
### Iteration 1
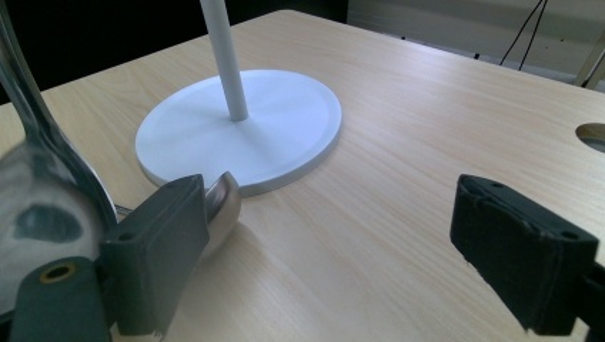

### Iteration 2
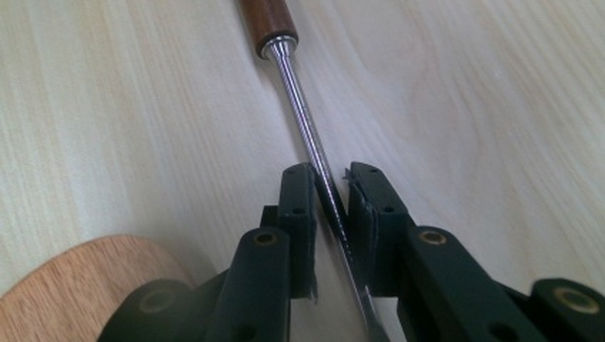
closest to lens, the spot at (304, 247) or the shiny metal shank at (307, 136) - the spot at (304, 247)
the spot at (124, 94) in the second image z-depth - 124 mm
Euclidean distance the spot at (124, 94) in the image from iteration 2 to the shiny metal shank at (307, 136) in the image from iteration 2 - 76 mm
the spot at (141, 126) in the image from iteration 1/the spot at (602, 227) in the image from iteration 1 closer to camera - the spot at (602, 227) in the image from iteration 1
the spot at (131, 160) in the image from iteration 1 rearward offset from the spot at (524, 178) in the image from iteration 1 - 52 mm
